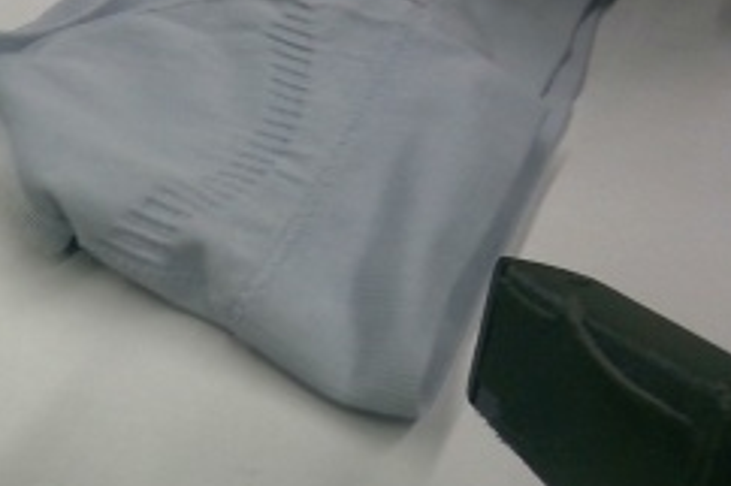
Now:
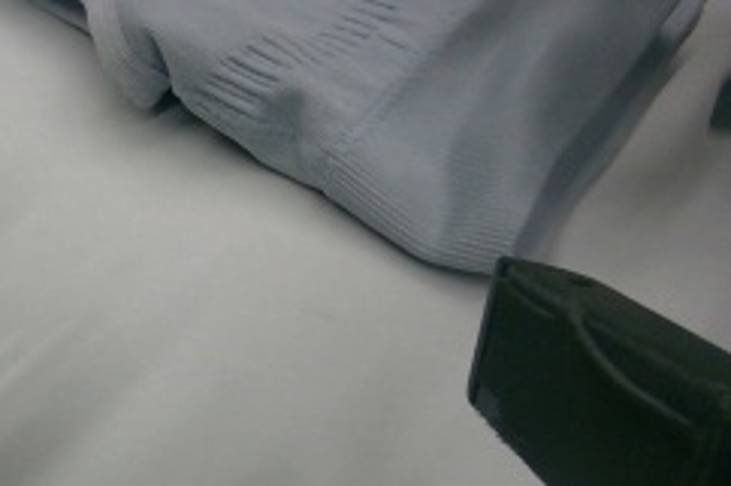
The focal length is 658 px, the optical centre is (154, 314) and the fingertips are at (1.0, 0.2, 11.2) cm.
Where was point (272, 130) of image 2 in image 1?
[179, 276]
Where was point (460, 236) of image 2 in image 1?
[369, 381]
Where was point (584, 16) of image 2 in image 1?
[462, 142]
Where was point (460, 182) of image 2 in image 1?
[365, 321]
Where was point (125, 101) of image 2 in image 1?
[34, 248]
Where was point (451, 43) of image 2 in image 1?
[344, 175]
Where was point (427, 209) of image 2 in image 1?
[336, 352]
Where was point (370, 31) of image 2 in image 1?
[266, 167]
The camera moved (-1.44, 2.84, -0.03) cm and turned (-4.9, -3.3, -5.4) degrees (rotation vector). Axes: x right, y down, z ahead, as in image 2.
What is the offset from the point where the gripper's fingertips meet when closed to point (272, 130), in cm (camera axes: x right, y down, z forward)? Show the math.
Match in image 1: (179, 276)
Lens distortion: small
Corrected for the turn = (179, 276) rotated by (4.9, 3.3, 5.4) degrees = (224, 223)
Parallax in y = 223 - 130 = 93 px
Pixels from centre = 223 - 314 = -91 px
Depth = (focal length · move down - pixels from centre · move ahead) / parallax = (658 · 2.84 - (-91) · (-0.03)) / 93 = (1868.72 - 2.73) / 93 = 1865.99 / 93 = 20.1 cm
Right of the camera = (x - centre x) · depth / focal length = (272 - 154) · 20.1 / 658 = 3.6 cm
Down from the camera = (y - centre y) · depth / focal length = (130 - 314) · 20.1 / 658 = -5.6 cm
Offset = (right, down, depth) - fingertips = (3.6, -5.6, 20.1) - (1.0, 0.2, 11.2) = (2.6, -5.8, 8.9) cm
Would the fingertips close on that exact spot? no
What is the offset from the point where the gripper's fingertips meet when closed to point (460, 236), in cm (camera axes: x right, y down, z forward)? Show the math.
Match in image 1: (369, 381)
Lens distortion: small
Corrected for the turn = (369, 381) rotated by (4.9, 3.3, 5.4) degrees = (405, 347)
Parallax in y = 347 - 236 = 111 px
Pixels from centre = 347 - 314 = 33 px
Depth = (focal length · move down - pixels from centre · move ahead) / parallax = (658 · 2.84 - 33 · (-0.03)) / 111 = (1868.72 - (-0.99)) / 111 = 1869.71 / 111 = 16.8 cm
Right of the camera = (x - centre x) · depth / focal length = (460 - 154) · 16.8 / 658 = 7.8 cm
Down from the camera = (y - centre y) · depth / focal length = (236 - 314) · 16.8 / 658 = -2.0 cm
Offset = (right, down, depth) - fingertips = (7.8, -2.0, 16.8) - (1.0, 0.2, 11.2) = (6.8, -2.2, 5.6) cm
Would the fingertips close on that exact spot? no
